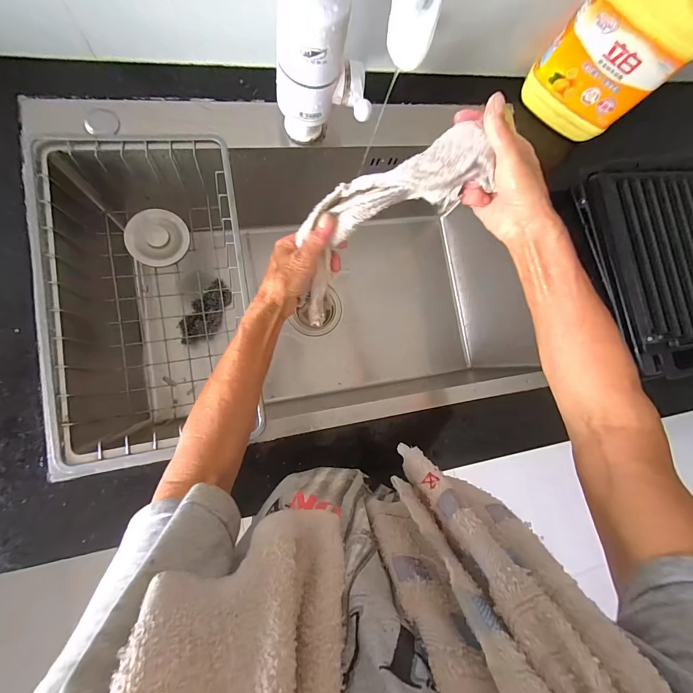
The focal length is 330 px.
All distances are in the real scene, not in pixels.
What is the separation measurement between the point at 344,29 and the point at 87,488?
548 millimetres

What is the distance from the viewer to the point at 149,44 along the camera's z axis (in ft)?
1.476

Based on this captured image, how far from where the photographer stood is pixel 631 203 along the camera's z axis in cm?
48.0

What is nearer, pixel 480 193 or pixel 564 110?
pixel 480 193

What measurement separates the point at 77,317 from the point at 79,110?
24.7 centimetres

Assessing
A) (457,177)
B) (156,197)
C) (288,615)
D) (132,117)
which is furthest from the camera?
(156,197)

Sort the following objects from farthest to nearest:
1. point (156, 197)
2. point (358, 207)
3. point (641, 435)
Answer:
1. point (156, 197)
2. point (358, 207)
3. point (641, 435)

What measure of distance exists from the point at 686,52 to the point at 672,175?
16.6 cm

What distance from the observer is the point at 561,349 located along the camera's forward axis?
0.294 meters

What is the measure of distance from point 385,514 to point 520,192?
0.308 meters

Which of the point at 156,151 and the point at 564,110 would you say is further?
the point at 564,110

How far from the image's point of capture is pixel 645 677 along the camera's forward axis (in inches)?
5.75

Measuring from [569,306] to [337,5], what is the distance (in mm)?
341

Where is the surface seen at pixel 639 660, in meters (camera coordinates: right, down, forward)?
(0.136, 0.145, 0.153)

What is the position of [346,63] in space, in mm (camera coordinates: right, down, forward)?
(0, -321, 373)

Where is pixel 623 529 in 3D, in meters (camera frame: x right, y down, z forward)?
(0.181, 0.120, 0.216)

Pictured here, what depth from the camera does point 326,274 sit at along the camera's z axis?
1.227 ft

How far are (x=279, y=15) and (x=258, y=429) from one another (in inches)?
16.81

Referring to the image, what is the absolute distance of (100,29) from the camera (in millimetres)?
409

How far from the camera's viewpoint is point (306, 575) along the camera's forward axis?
22.2cm

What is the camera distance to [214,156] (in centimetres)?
43.4

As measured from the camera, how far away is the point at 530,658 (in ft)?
0.501

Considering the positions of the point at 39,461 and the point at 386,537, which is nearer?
the point at 386,537
